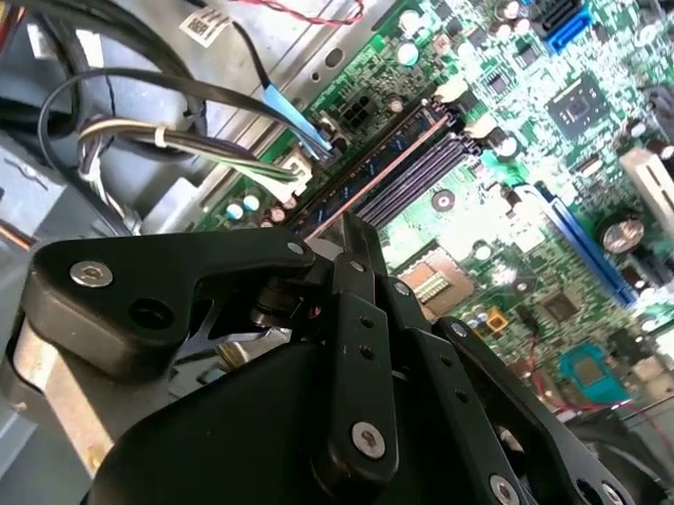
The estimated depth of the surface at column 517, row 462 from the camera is 9.2 cm.
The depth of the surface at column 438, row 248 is 22.5 cm.
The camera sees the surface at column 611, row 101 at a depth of 18.8 cm.
